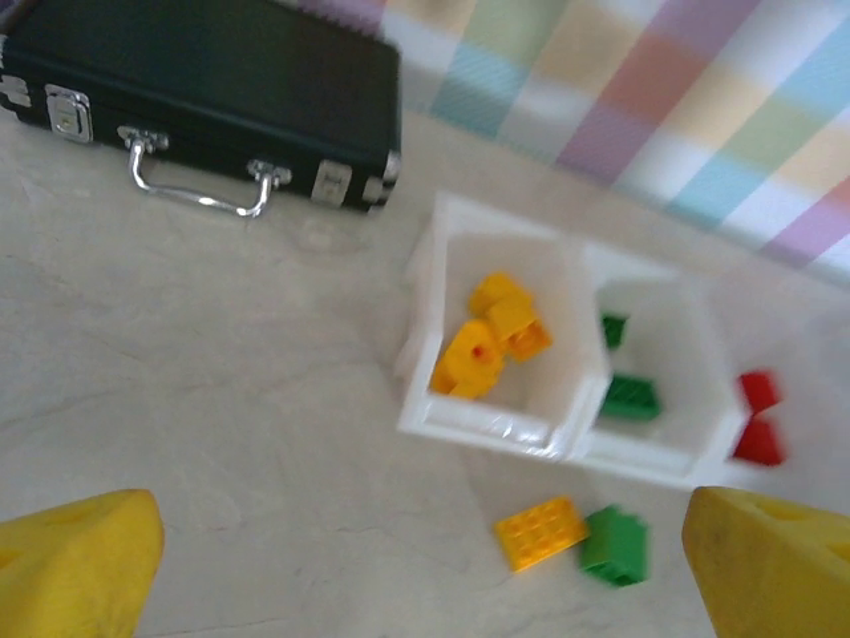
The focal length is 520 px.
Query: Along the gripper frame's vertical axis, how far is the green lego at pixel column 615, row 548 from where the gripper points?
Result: Down 20.8 centimetres
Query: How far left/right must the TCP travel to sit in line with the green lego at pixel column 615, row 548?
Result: Right 12.9 centimetres
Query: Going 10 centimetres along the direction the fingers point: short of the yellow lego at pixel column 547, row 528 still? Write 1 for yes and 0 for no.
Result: 1
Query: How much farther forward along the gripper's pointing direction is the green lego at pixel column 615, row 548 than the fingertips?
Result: 17.0 centimetres
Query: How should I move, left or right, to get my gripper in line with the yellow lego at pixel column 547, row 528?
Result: Right
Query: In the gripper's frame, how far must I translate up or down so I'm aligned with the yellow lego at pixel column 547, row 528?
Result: Down 20.7 centimetres
